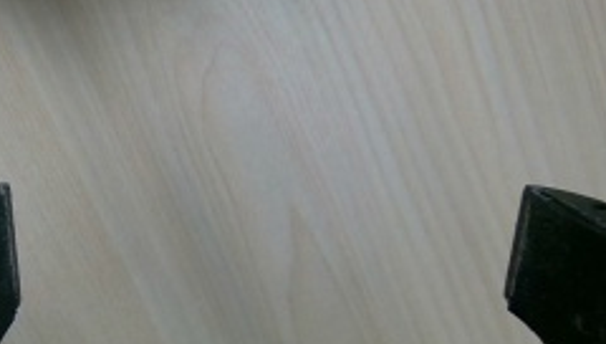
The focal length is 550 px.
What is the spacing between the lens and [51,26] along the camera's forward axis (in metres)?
0.183

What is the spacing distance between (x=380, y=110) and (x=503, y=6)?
0.074 metres

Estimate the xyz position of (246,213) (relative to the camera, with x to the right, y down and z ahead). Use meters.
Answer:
(-0.024, 0.017, 0.220)

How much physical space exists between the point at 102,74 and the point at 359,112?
10.5cm

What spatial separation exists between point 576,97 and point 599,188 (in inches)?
1.84

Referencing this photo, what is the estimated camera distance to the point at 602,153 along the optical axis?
288mm

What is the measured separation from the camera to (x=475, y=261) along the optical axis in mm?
266

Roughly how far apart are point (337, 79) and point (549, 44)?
0.347ft

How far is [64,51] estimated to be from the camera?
186 mm

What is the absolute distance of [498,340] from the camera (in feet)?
0.908

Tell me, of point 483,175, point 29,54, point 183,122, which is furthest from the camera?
point 483,175

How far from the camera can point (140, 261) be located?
205mm

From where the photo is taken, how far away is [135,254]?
8.02 inches

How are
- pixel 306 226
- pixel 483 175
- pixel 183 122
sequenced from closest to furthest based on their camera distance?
pixel 183 122 → pixel 306 226 → pixel 483 175

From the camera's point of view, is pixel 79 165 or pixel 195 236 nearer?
pixel 79 165

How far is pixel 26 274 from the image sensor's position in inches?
7.42

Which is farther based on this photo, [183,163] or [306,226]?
[306,226]

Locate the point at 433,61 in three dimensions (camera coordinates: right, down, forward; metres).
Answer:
(0.054, -0.047, 0.246)

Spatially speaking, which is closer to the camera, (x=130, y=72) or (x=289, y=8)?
(x=130, y=72)

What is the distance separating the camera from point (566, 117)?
277mm

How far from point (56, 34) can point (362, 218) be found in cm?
14.3

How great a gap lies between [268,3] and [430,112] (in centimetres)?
8.5

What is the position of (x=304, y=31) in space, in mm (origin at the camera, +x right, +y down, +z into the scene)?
(-1, -56, 221)
